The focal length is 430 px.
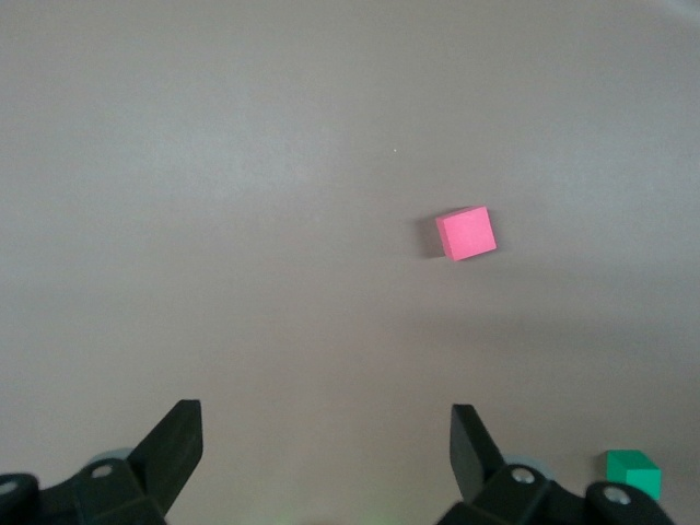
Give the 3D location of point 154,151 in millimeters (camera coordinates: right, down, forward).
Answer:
(-291, -170, 618)

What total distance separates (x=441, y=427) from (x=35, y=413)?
659 millimetres

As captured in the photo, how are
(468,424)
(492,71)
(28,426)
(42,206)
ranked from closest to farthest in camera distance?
(468,424)
(492,71)
(42,206)
(28,426)

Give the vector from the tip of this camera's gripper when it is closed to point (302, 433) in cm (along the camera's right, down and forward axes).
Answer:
(-7.1, 20.5, 51.4)

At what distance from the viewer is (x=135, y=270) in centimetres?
64.6

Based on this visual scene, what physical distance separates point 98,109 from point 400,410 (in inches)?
25.14

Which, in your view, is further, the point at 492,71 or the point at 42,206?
the point at 42,206

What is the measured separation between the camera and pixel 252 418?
67.7 cm

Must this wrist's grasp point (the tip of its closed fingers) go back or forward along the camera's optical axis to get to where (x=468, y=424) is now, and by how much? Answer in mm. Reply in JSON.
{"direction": "back", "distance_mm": 31}

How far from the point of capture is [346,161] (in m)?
0.612

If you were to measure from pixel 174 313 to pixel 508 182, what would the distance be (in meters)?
0.538

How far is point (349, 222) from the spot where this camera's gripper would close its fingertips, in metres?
0.478

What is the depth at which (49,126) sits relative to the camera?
61.8 cm

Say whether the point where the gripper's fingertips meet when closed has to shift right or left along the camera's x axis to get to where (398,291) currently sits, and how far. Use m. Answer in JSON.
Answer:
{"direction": "right", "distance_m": 0.078}

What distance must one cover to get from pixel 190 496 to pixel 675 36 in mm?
999

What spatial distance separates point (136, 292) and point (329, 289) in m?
0.300

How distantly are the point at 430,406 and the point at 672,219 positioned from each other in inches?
17.70

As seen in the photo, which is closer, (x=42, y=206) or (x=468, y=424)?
(x=468, y=424)

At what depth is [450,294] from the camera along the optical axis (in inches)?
25.05

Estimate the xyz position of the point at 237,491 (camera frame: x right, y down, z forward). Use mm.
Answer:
(-191, 371, 697)

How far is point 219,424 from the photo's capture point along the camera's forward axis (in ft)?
2.231

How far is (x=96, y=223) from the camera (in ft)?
2.089

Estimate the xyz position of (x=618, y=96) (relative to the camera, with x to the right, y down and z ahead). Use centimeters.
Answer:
(37.0, -23.8, 58.6)

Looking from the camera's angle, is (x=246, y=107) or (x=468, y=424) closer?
(x=468, y=424)

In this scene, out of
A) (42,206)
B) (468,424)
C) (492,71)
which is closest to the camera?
(468,424)

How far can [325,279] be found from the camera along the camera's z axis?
63.9 cm

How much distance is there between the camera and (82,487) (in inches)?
3.90
